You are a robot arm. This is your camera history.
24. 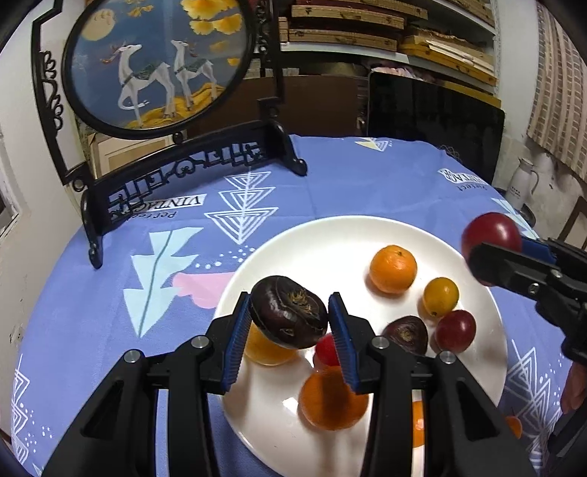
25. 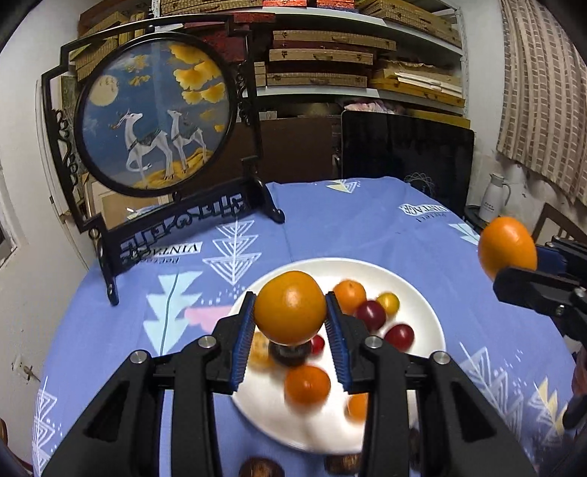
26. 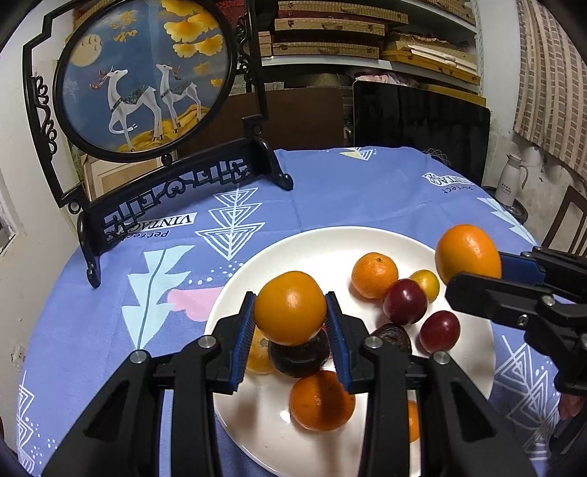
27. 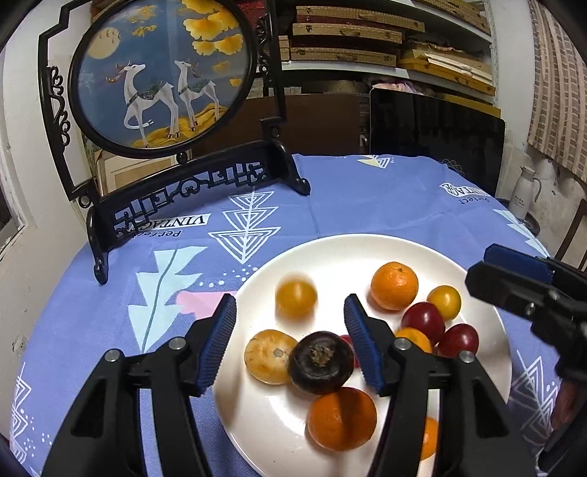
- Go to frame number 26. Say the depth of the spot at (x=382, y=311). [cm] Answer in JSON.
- {"answer_cm": 20.6}
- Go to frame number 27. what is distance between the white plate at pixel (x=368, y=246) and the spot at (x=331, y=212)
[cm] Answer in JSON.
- {"answer_cm": 12.7}
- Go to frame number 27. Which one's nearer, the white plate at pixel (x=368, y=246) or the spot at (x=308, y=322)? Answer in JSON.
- {"answer": "spot at (x=308, y=322)"}
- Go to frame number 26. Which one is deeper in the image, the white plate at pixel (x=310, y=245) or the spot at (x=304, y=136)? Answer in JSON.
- {"answer": "spot at (x=304, y=136)"}
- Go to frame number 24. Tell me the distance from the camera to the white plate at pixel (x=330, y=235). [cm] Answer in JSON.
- {"answer_cm": 24.4}
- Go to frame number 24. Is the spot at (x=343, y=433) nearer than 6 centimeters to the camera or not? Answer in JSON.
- {"answer": false}
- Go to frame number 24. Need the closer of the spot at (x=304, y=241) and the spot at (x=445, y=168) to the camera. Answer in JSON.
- {"answer": "spot at (x=304, y=241)"}
